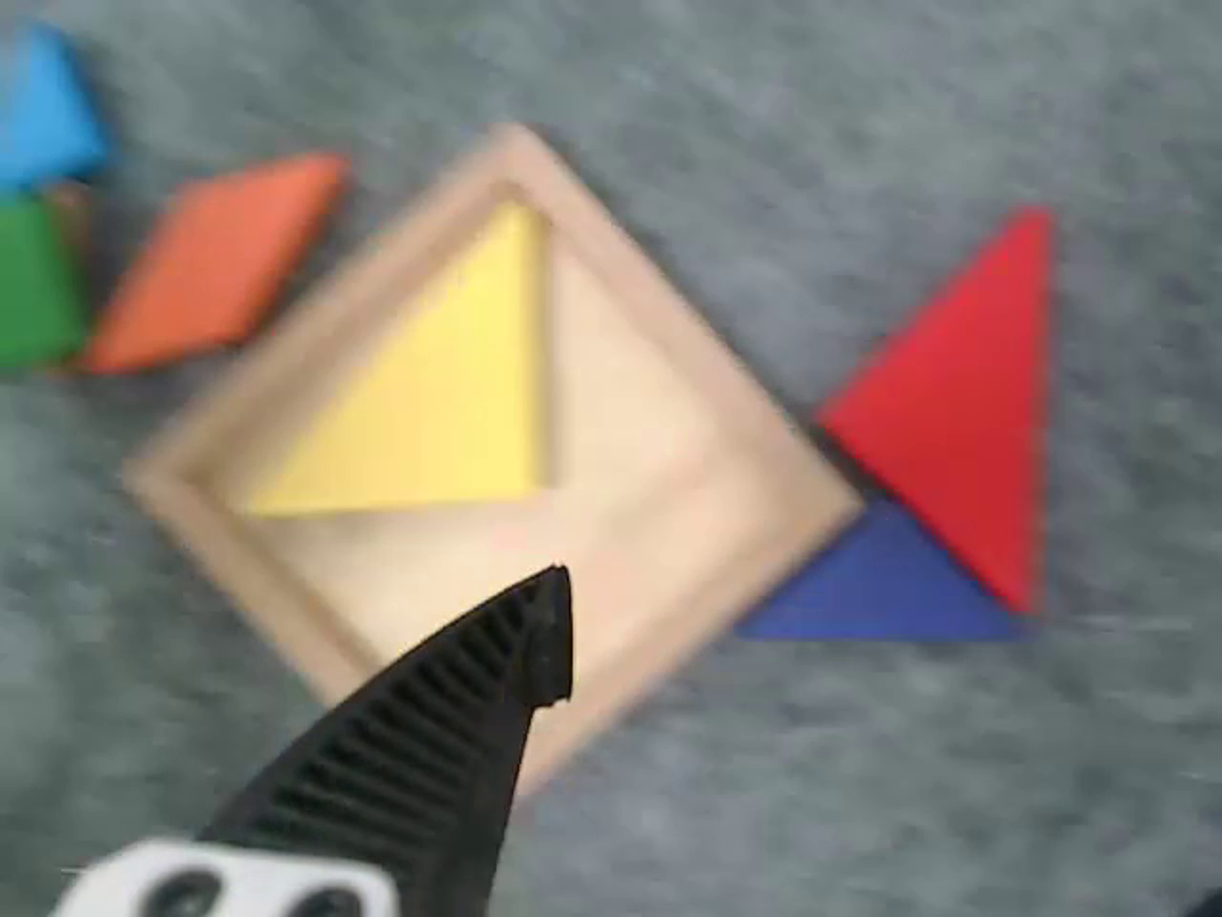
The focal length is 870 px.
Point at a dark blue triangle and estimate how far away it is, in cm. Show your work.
Pixel: (879, 583)
Edge pixels: (878, 638), (879, 501)
Size in pixels = sqrt((879 - 878)**2 + (638 - 501)**2) = 137 px
Physical size ~ 3.3 cm
Depth = focal length * physical size / size in pixels = 870 * 3.3 / 137 = 21.0 cm
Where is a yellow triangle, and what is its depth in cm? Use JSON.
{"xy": [442, 392], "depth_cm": 21.8}
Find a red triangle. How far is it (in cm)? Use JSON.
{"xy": [955, 409], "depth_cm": 20.7}
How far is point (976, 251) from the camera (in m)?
0.21
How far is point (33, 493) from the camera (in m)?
0.23
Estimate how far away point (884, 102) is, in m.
0.21
